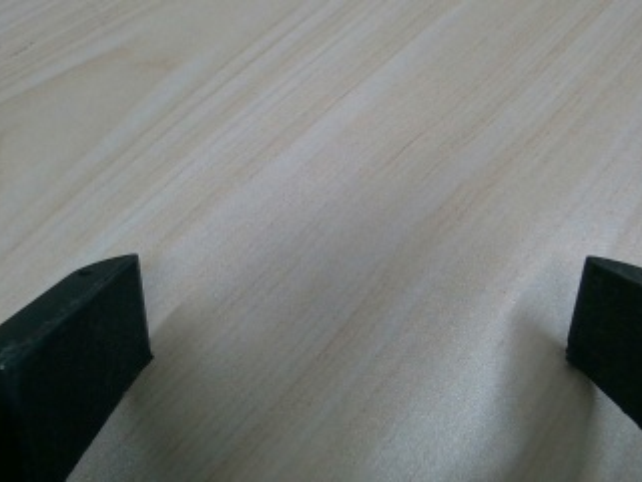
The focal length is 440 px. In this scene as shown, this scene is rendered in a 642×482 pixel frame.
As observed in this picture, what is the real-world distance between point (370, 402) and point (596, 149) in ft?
0.314

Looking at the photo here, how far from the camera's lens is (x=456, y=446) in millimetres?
88

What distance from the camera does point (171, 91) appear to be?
0.434 feet

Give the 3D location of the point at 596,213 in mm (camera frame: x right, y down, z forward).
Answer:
(72, -7, 114)

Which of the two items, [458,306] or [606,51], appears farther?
[606,51]

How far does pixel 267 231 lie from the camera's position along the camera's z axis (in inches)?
4.36

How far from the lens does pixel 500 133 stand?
125mm

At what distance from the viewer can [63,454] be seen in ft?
0.201

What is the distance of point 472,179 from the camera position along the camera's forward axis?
118 mm

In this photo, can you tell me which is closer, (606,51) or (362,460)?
(362,460)

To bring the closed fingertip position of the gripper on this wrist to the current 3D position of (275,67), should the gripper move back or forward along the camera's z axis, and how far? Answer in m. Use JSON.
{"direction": "forward", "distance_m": 0.023}

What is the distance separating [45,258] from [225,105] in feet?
0.210

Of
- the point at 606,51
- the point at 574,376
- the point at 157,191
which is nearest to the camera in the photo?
the point at 574,376

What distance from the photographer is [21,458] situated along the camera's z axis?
5.5 cm

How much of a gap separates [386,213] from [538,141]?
5.1cm

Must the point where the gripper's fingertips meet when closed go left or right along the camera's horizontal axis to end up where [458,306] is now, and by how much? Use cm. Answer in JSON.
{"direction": "right", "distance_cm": 2.3}

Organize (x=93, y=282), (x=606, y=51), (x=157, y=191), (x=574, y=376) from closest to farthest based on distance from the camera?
(x=93, y=282), (x=574, y=376), (x=157, y=191), (x=606, y=51)

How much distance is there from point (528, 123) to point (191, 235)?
0.101 m

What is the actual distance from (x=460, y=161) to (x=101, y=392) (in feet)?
0.333

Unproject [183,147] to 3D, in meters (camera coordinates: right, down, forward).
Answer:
(-0.039, -0.026, 0.123)

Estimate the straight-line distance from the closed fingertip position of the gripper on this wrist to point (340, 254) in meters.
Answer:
0.008

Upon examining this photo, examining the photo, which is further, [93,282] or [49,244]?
[49,244]

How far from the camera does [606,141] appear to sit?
12.4cm

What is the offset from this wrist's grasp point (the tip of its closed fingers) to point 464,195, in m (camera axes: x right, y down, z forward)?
(0.029, -0.020, 0.002)

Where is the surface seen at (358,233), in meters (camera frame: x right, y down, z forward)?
(0.009, -0.002, 0.110)

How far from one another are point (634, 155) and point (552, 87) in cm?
3.1

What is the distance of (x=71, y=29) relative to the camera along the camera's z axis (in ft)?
0.476
